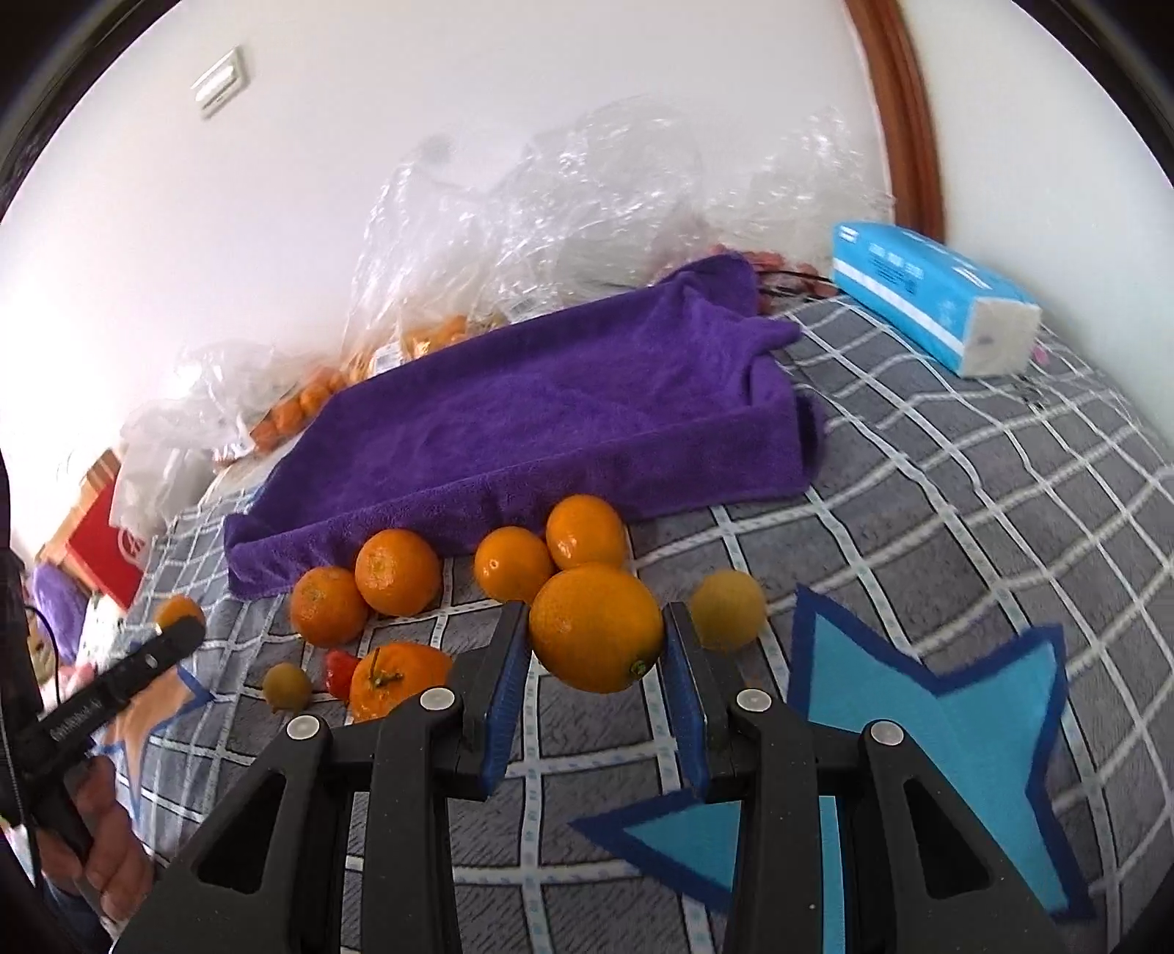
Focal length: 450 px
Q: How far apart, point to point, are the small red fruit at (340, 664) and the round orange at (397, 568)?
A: Around 5 centimeters, point to point.
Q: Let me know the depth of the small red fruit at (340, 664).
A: Depth: 15 centimeters.
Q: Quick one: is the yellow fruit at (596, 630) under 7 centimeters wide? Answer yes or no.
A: Yes.
